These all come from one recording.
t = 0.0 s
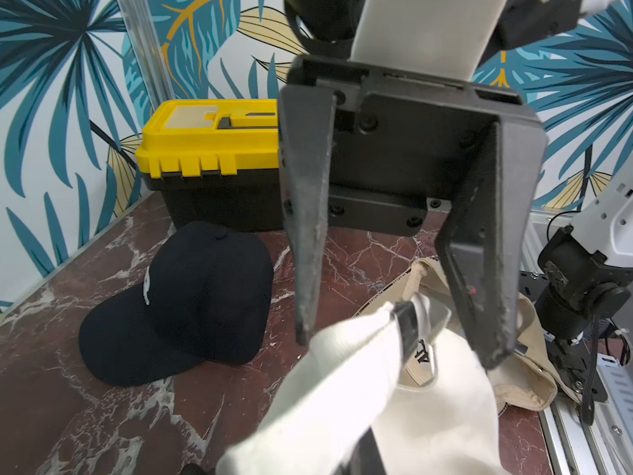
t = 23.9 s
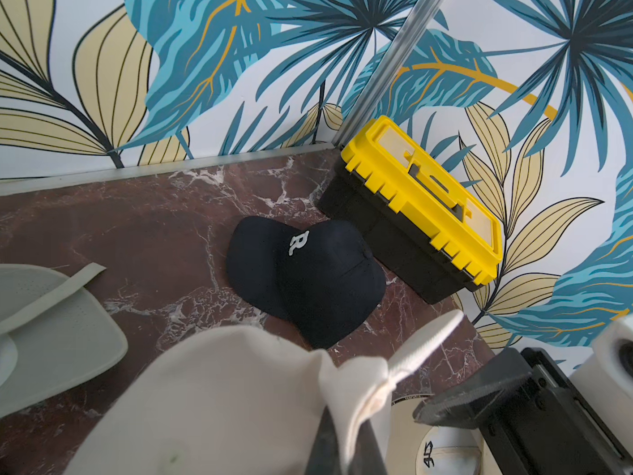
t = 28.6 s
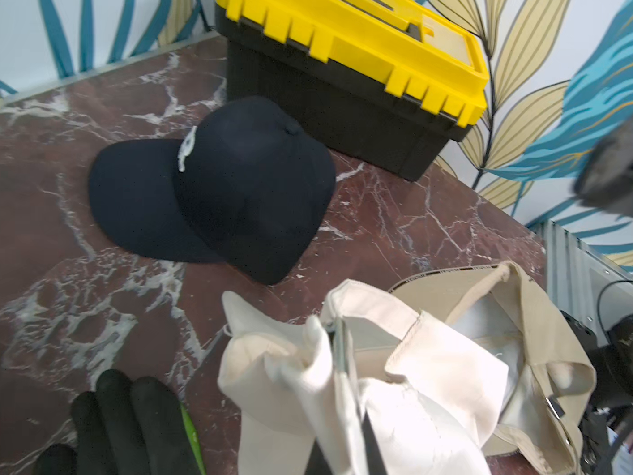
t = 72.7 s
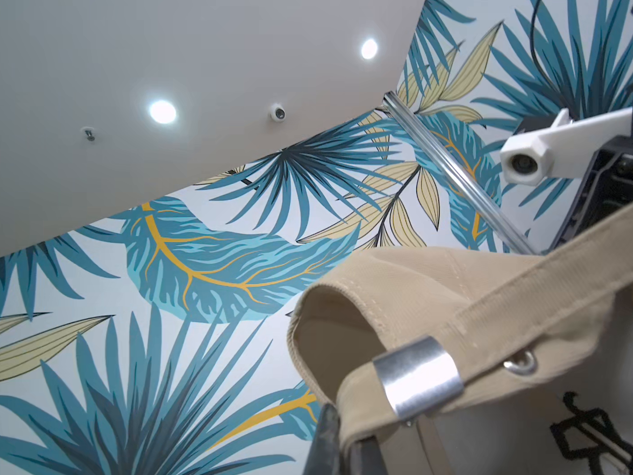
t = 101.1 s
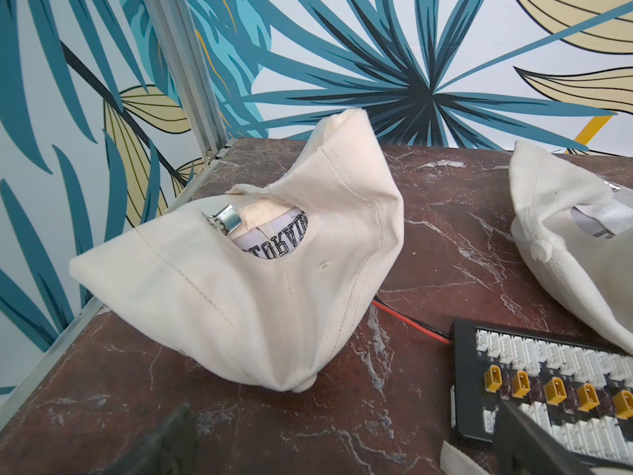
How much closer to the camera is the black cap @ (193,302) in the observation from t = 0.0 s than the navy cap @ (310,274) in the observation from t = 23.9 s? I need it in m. 0.088 m
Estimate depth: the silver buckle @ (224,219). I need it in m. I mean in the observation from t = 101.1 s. around 0.238 m
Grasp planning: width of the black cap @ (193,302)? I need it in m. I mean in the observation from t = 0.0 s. around 0.149 m
